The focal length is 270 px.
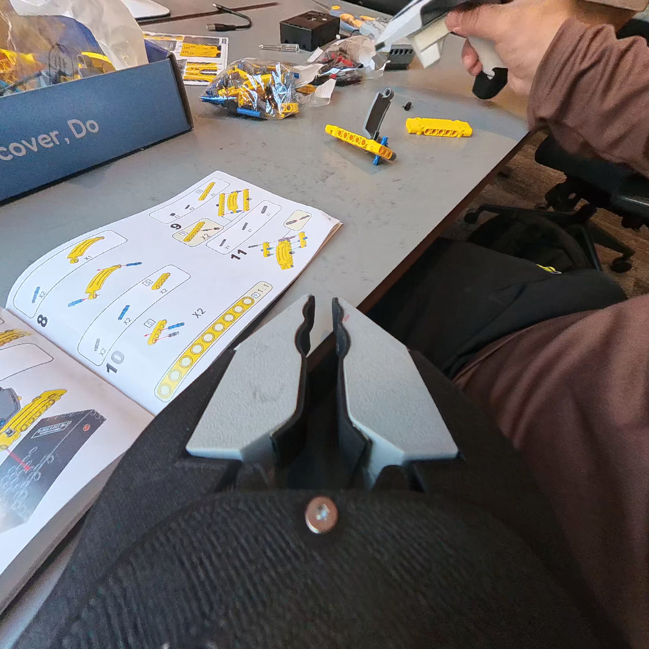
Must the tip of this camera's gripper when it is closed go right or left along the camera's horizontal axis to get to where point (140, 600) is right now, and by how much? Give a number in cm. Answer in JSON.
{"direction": "left", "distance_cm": 2.7}

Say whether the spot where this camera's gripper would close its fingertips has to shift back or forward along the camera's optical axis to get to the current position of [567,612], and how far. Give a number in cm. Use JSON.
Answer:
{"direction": "back", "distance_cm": 11.1}

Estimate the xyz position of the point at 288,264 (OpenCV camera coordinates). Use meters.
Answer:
(-0.025, -0.042, 0.191)

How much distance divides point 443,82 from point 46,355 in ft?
1.840

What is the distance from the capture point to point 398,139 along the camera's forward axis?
30.5cm

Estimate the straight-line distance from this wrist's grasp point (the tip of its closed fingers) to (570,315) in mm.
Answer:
218

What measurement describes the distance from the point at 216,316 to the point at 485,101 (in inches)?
18.95

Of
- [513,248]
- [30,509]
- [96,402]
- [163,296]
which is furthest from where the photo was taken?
[513,248]

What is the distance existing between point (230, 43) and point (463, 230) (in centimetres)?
116.8

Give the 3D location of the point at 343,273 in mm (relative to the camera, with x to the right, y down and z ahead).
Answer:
(13, -37, 195)

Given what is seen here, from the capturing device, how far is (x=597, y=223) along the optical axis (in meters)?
1.342

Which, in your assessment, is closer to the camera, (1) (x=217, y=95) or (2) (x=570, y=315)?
(2) (x=570, y=315)

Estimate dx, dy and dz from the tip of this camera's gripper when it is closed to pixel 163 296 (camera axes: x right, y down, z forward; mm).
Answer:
(-93, -1, 5)

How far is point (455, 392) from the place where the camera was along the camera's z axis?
0.260ft

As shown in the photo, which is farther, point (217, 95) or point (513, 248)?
point (513, 248)

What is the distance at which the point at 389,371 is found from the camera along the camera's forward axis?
8.7 cm

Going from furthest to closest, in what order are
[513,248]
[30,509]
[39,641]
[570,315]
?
[513,248], [570,315], [30,509], [39,641]

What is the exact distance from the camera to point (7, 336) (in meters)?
0.135

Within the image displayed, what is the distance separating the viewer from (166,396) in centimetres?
13.4

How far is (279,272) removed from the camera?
0.610 ft

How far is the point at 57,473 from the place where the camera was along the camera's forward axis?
0.330ft

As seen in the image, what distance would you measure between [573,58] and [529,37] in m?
0.052

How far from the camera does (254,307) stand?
164mm

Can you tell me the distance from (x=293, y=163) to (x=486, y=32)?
0.261m

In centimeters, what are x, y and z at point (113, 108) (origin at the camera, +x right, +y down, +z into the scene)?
(-17.1, -17.5, 22.1)

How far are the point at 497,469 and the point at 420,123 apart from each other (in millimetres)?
371

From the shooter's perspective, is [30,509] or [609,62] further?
[609,62]
